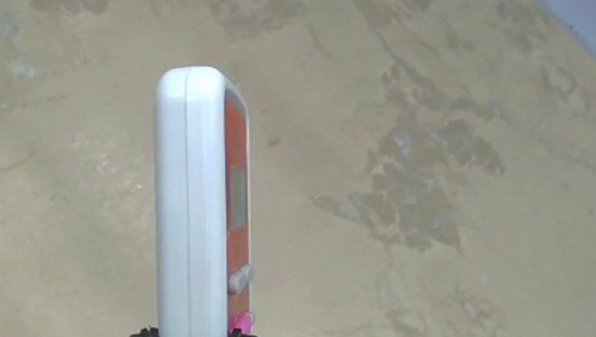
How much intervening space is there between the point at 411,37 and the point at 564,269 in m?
0.23

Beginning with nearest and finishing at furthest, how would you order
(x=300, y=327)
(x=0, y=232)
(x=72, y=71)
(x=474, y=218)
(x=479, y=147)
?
(x=0, y=232)
(x=300, y=327)
(x=72, y=71)
(x=474, y=218)
(x=479, y=147)

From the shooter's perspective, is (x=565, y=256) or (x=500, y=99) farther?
(x=500, y=99)

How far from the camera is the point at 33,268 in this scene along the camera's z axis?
36.7 cm

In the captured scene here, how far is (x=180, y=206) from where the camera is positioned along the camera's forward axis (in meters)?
0.14

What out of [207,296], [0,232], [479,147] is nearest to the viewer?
[207,296]

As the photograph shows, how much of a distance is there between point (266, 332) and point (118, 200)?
13.4 centimetres

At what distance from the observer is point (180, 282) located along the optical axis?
0.13 metres

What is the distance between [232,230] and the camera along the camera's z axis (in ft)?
0.47

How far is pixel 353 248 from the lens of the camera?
0.45 metres

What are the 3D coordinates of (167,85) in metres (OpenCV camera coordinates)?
(-0.030, -0.019, 0.139)

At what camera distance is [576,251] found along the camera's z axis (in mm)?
514

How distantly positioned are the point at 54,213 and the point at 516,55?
0.43 metres

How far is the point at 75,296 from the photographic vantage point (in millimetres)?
367

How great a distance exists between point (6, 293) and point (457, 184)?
346 millimetres

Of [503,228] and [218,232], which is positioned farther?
[503,228]

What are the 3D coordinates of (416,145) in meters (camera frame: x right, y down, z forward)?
(0.092, -0.017, 0.514)

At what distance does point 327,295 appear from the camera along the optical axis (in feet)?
1.40

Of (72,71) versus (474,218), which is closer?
(72,71)

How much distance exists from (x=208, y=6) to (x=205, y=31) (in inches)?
1.06

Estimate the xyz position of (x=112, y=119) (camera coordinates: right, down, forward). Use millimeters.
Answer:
(-134, -35, 435)

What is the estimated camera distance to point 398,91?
535mm

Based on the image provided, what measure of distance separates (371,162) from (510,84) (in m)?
0.17
